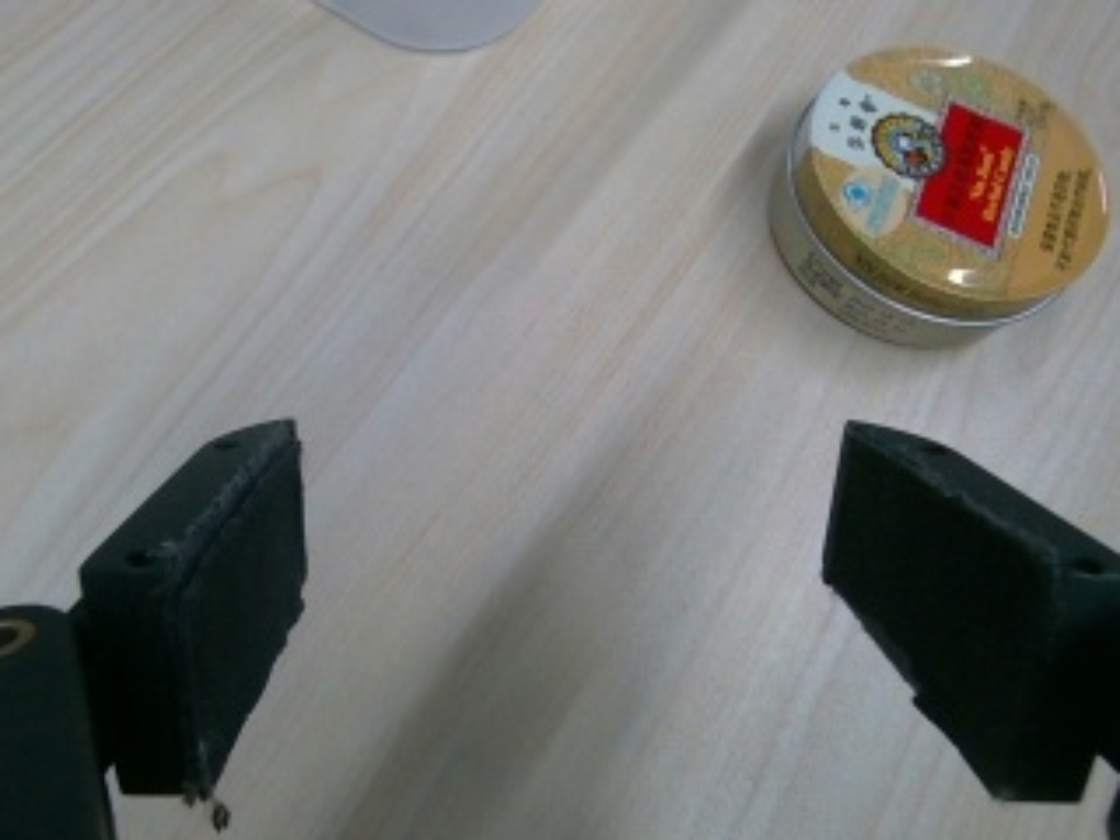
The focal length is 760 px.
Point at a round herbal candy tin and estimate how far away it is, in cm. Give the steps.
Position in the image: (939, 194)
Endpoints: (824, 89), (1042, 307)
Apparent size = √((1042 - 824)² + (307 - 89)²) = 308 px
Actual size ≈ 6.8 cm
Distance from the camera = focal length · actual size / apparent size = 760 · 6.8 / 308 = 16.8 cm
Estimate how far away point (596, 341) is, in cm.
17.5
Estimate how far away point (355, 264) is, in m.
0.177
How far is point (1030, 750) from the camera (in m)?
0.069
